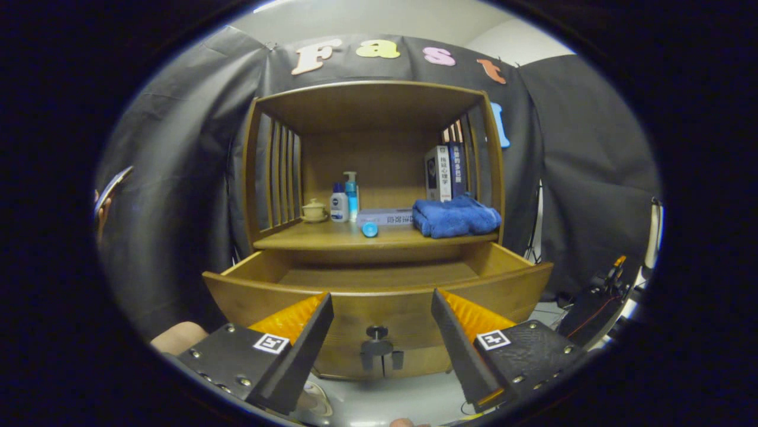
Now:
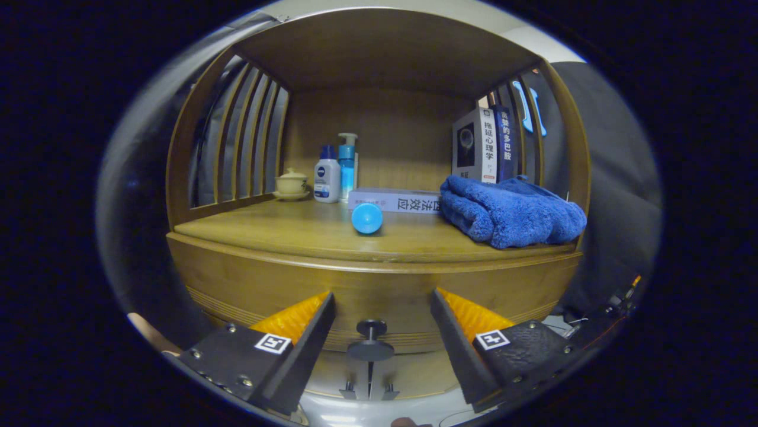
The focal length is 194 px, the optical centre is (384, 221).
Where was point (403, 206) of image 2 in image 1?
[391, 221]
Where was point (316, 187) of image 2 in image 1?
[332, 212]
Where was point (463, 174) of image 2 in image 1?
[432, 193]
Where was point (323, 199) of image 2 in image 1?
[338, 220]
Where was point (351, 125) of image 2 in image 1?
[350, 162]
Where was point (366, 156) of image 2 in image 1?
[364, 186]
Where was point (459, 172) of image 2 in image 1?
[429, 192]
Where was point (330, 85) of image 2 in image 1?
[331, 131]
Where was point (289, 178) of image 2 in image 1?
[313, 207]
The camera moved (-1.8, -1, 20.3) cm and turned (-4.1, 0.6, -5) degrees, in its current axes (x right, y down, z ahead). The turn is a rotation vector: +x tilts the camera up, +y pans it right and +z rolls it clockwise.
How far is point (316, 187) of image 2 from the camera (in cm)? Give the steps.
Same point in image 1: (332, 212)
Lens distortion: too large to triangulate
Depth by eye ≈ 39.4 cm
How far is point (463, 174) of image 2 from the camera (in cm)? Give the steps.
Same point in image 1: (432, 193)
Lens distortion: too large to triangulate
Depth by eye ≈ 39.5 cm
